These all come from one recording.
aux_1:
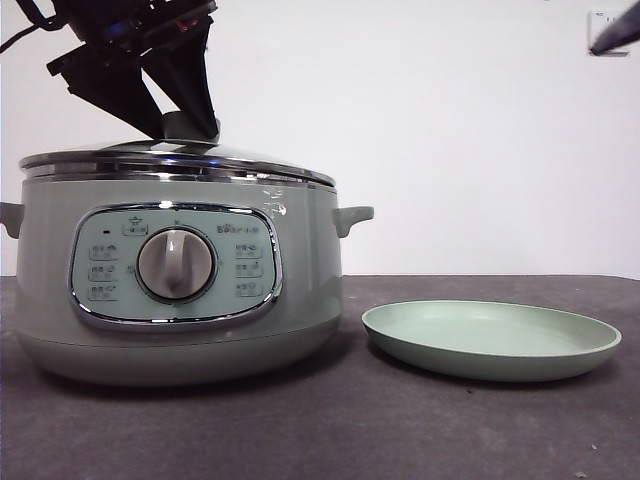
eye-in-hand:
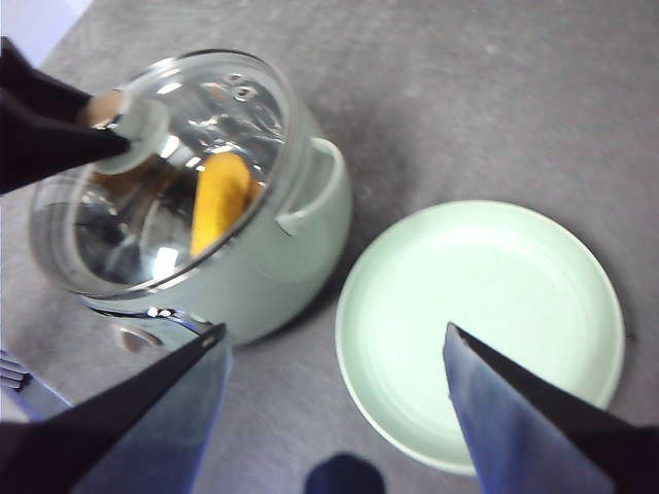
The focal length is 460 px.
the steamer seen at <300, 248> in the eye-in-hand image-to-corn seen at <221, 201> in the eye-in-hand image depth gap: 5.4 cm
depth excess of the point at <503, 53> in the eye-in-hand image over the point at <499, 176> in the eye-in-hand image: 6.7 cm
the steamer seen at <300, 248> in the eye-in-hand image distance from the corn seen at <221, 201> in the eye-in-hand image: 10.0 cm
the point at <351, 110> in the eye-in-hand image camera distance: 53.2 cm
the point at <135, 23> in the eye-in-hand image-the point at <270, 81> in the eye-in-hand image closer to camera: the point at <270, 81> in the eye-in-hand image
